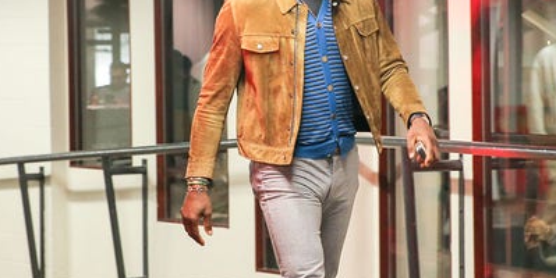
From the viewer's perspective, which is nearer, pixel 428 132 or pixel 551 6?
pixel 428 132

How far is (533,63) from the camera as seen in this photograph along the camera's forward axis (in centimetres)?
700

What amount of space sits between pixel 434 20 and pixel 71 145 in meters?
4.23

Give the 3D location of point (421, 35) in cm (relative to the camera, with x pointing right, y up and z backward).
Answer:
(77, 56, -788)

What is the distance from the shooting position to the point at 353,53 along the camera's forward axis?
476 centimetres

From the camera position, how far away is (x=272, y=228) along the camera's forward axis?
4.71 meters

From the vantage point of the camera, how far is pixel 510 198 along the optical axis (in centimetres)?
713

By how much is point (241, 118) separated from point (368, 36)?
0.49 metres

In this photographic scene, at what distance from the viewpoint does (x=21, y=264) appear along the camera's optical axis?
1132cm

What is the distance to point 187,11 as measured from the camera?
10.1m

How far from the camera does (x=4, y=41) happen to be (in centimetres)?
1138

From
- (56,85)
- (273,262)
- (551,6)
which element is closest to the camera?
(551,6)

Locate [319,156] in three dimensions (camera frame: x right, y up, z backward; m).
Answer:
(0.13, -0.06, -4.70)

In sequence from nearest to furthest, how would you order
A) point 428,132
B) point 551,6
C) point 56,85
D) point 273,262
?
1. point 428,132
2. point 551,6
3. point 273,262
4. point 56,85

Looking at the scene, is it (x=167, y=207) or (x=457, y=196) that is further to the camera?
(x=167, y=207)

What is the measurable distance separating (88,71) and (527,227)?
488cm

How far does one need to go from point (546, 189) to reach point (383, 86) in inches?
86.3

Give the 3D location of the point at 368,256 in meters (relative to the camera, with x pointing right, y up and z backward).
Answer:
(0.51, -0.67, -8.36)

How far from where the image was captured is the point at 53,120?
11.1 m

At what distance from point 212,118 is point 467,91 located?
9.14ft

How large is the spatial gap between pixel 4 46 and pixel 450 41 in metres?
4.93

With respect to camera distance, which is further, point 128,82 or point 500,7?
point 128,82

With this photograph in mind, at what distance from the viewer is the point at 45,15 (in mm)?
10972
